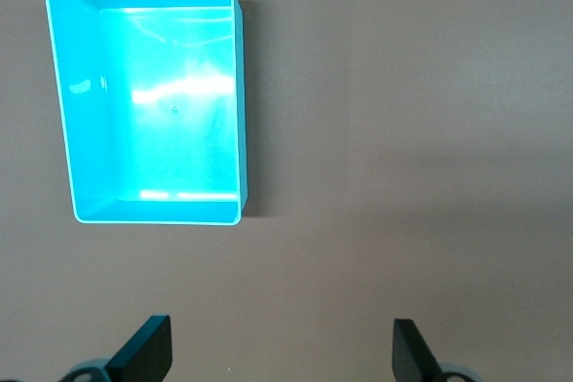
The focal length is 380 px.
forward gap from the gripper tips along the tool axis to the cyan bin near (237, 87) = 37.3 cm
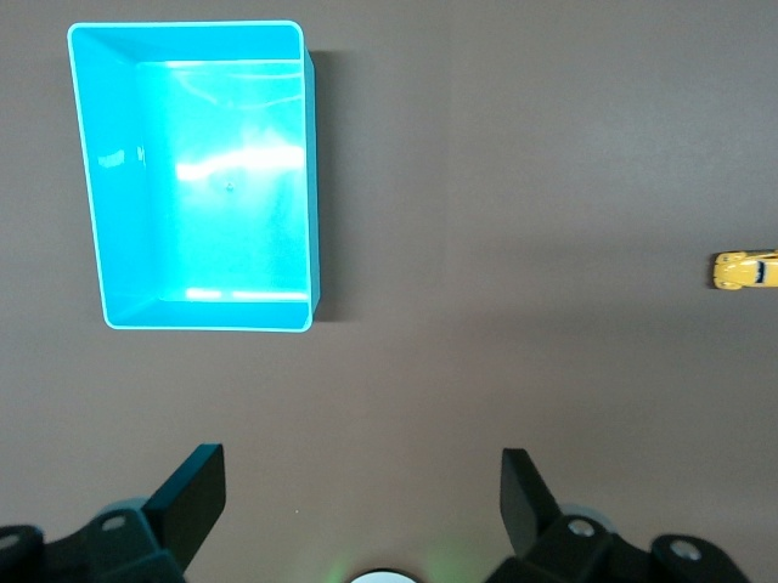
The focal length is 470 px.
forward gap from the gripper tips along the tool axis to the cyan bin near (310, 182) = 38.8 cm
